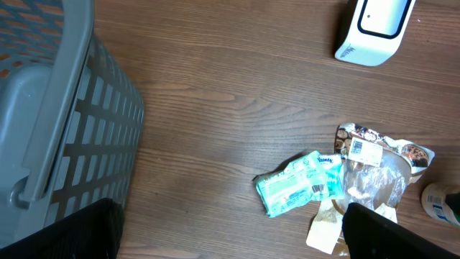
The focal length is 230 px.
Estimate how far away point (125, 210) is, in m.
0.401
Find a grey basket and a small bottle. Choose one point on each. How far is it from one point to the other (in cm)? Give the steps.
Grey basket: pixel (72, 103), depth ≈ 15.5 cm
Small bottle: pixel (441, 193), depth ≈ 38.5 cm
Difference in the image plane ≈ 47.4 cm
Depth difference = 38.5 − 15.5 = 23.0 cm
Distance = √(difference in the image plane² + depth difference²) = √(47.4² + 23.0²) = 52.7 cm
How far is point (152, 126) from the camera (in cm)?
41.6
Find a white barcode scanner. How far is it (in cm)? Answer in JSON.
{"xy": [376, 19], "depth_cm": 37.5}
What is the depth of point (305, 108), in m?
0.430
